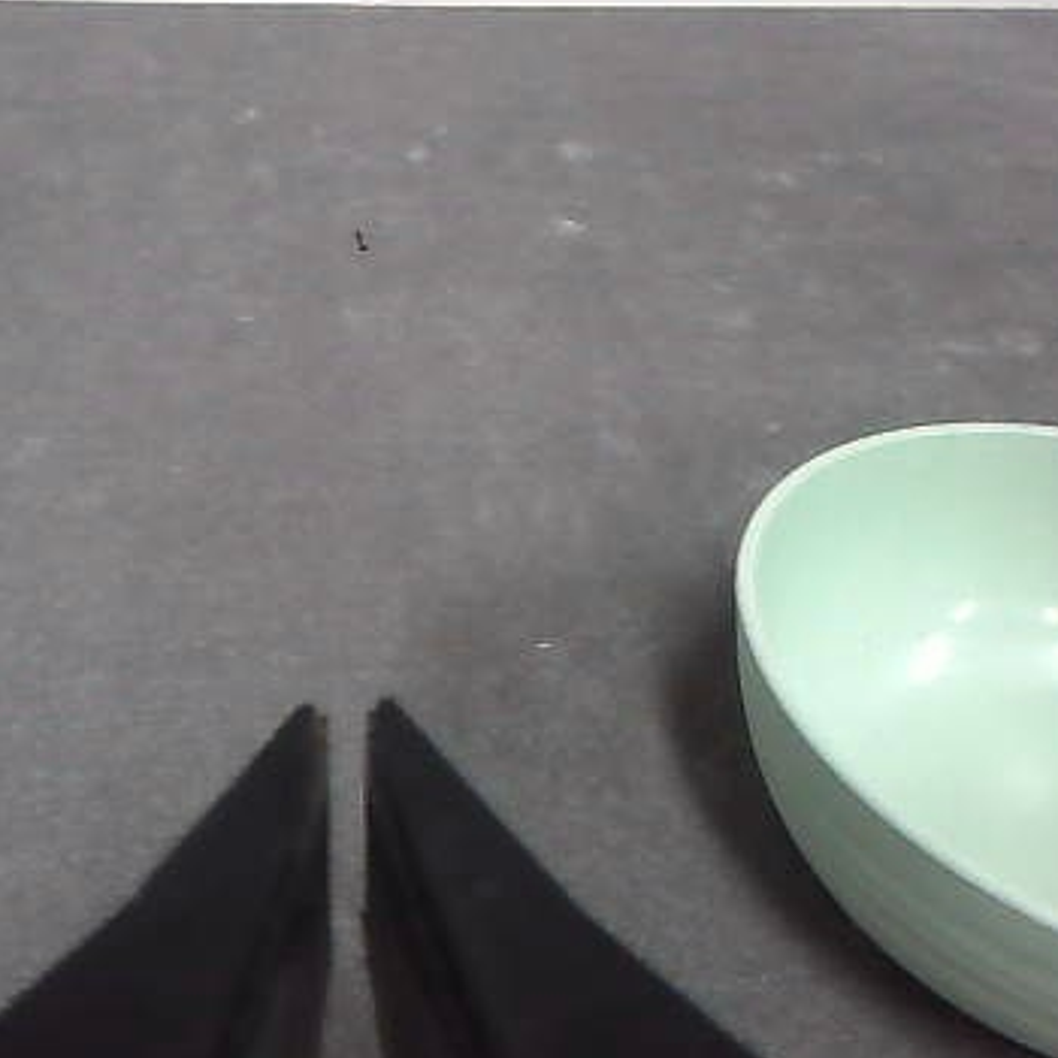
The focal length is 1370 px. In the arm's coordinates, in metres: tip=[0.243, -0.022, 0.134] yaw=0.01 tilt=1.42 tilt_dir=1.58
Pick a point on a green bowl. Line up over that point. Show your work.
Green bowl: at (1038, 733)
Where the gripper would land: below the image
Gap right in the image: about 0.142 m
Gap up in the image: about 0.124 m
Image right, in the arm's axes = (cos(yaw), sin(yaw)) = (cos(0.01), sin(0.01)) = (1.000, 0.010)
Image up, in the arm's axes = (-sin(yaw), cos(yaw)) = (-0.010, 1.000)
Move = gap right * image right + gap up * image up = 0.142 * (1.000, 0.010) + 0.124 * (-0.010, 1.000) = (0.141, 0.125) m
Target = tip + move = (0.243, -0.022) + (0.141, 0.125) = (0.384, 0.103) m
Length of the move = sqrt(0.141^2 + 0.125^2) = 0.188 m
Lined up already (within 0.02 m)? 0.188 >= 0.02, so no
